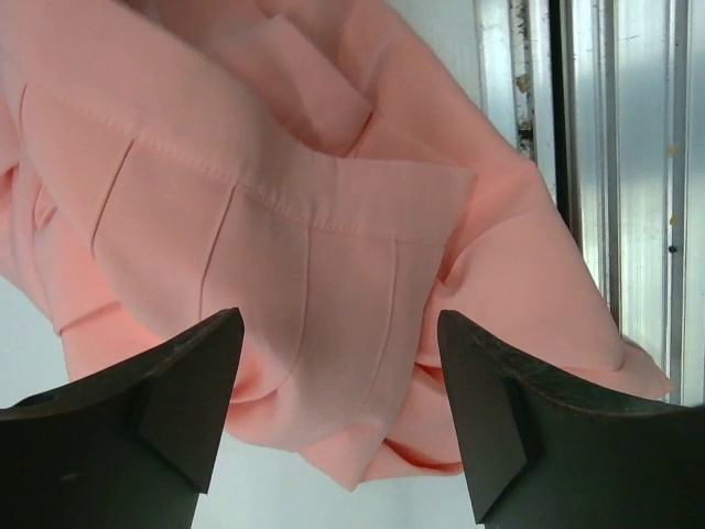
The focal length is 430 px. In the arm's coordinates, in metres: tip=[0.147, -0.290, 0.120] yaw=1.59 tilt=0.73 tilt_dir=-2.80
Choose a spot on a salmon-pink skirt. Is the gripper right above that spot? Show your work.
Salmon-pink skirt: pixel (277, 197)
Where the gripper would land: (376, 280)
Error right in the image: about -0.036 m
Error up in the image: about 0.039 m
Image right, in the arm's axes = (cos(yaw), sin(yaw)) = (cos(1.59), sin(1.59)) = (-0.019, 1.000)
Image up, in the arm's axes = (-sin(yaw), cos(yaw)) = (-1.000, -0.019)
Move = error right * image right + error up * image up = -0.036 * (-0.019, 1.000) + 0.039 * (-1.000, -0.019) = (-0.038, -0.037) m
New position = tip + move = (0.147, -0.290) + (-0.038, -0.037) = (0.109, -0.327) m
Distance to move = sqrt((-0.038)^2 + (-0.037)^2) = 0.053 m
Lined up (within 0.02 m)? 0.053 >= 0.02, so no
